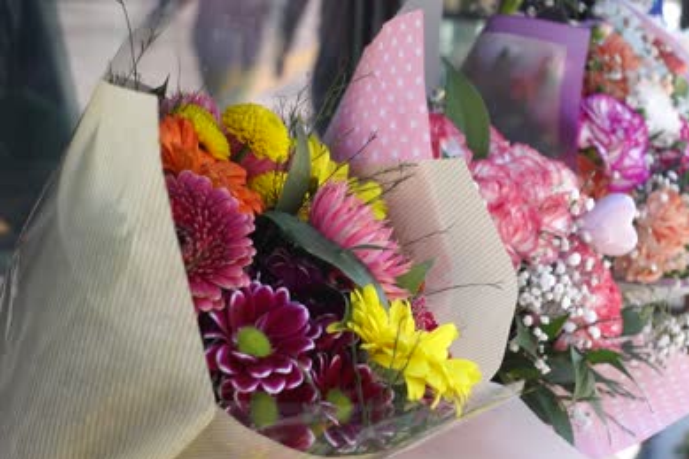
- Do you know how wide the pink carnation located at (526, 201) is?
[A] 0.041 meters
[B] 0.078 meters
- B
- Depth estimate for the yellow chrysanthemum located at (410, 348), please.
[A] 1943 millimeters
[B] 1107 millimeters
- B
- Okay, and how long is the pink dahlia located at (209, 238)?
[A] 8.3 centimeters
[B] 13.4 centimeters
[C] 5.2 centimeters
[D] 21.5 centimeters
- A
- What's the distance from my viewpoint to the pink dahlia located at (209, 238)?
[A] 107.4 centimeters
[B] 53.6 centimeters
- A
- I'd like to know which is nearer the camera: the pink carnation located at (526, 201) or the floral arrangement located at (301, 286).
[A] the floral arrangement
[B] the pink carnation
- A
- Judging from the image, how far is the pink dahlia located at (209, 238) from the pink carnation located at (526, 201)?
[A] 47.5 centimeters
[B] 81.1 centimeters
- A
